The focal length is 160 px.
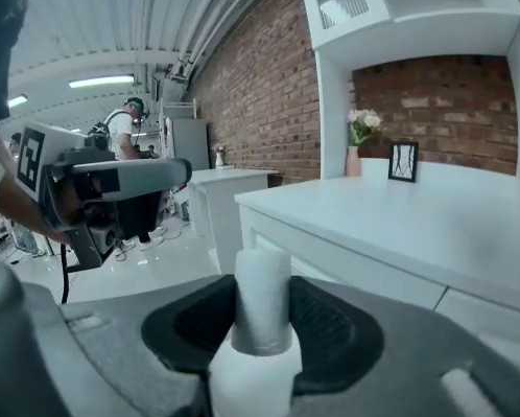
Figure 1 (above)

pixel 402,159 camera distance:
488 millimeters
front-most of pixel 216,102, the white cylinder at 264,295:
The white cylinder at 264,295
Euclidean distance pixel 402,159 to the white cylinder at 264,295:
730 millimeters
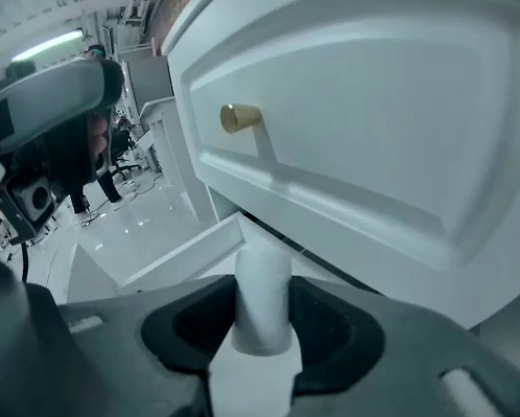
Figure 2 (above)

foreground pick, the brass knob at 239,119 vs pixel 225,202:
The brass knob at 239,119
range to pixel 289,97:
90 millimeters
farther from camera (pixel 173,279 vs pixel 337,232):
Pixel 173,279
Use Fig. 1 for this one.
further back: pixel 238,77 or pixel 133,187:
Pixel 238,77
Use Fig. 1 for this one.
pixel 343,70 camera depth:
550 millimeters
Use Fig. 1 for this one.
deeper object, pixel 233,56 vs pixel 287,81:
Pixel 233,56
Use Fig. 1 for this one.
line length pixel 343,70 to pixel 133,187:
925 millimeters
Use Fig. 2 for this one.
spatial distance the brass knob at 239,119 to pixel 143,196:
1930 millimeters
